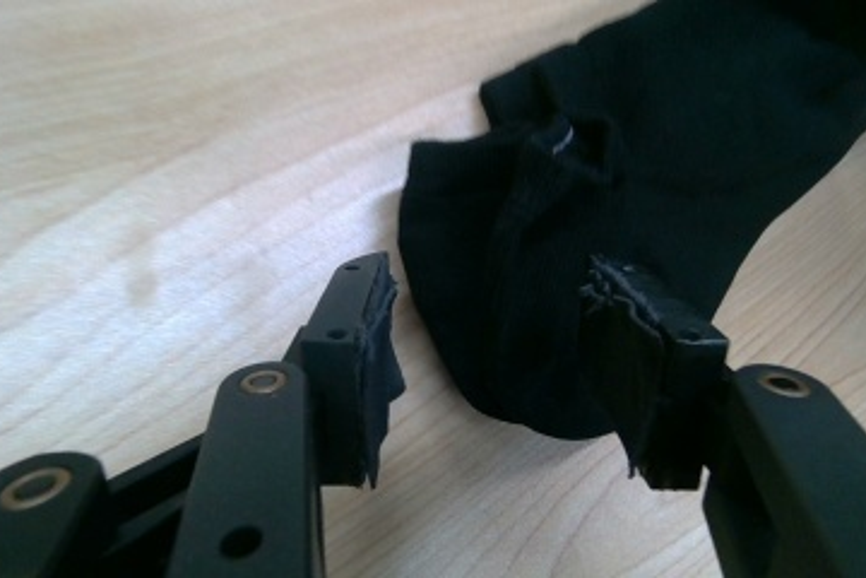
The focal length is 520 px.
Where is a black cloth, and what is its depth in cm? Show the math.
Location: (677, 121)
Edges: (521, 66), (740, 262)
Size in pixels = sqrt((740 - 521)^2 + (262 - 66)^2) = 294 px
Real size ≈ 9.0 cm
Distance from the camera = focal length * real size / size in pixels = 520 * 9.0 / 294 = 15.9 cm
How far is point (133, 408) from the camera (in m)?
0.106
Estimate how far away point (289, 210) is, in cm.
12.5
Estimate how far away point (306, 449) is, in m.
0.060
